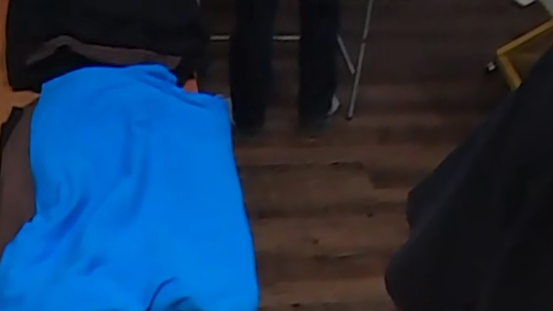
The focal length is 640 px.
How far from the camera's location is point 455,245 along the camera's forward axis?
407 millimetres

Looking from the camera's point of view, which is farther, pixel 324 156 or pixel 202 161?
pixel 324 156

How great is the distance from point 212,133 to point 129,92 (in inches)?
6.16

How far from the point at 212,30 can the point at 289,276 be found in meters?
1.184

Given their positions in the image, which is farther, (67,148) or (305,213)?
(305,213)

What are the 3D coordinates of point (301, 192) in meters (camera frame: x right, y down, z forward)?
(0.081, 0.129, 2.268)

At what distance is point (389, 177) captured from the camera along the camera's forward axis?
2.415 metres

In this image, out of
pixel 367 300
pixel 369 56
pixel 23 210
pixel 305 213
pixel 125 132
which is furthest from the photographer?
pixel 369 56

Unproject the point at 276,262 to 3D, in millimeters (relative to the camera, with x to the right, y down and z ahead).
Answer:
(-1, 329, 1976)

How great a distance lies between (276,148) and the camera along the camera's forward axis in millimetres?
2421

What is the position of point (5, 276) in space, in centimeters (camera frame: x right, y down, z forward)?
(-33.6, 15.0, 74.9)

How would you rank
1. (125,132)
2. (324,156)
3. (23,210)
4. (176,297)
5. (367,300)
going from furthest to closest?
(324,156), (367,300), (125,132), (23,210), (176,297)

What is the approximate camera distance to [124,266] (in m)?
0.765

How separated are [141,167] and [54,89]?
22.2cm

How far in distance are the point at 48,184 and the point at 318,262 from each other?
4.247 feet

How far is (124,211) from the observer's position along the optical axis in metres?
0.888

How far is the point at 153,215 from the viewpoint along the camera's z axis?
90.8 centimetres

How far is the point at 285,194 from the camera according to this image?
2220 millimetres

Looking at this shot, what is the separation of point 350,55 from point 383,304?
1236 mm

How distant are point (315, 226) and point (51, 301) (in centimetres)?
153.0

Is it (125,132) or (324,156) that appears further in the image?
(324,156)

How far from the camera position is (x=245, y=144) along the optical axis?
7.801 feet

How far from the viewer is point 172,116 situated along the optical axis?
3.499ft
